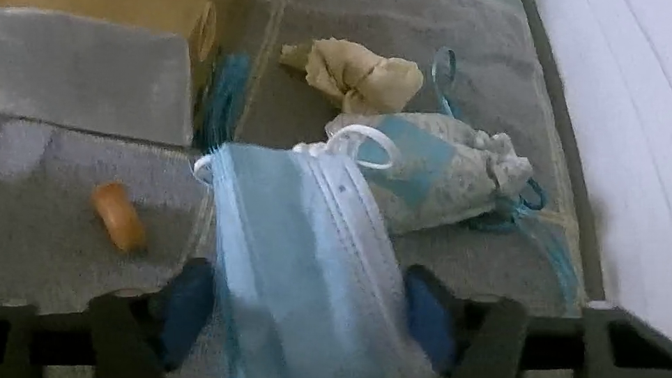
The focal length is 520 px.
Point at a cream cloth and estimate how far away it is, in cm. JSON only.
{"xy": [355, 71], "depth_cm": 20.7}
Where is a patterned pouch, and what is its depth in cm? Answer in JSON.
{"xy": [439, 176], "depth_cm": 18.1}
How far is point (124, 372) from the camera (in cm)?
6.7
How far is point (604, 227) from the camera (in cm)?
20.9
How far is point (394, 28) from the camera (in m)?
0.259
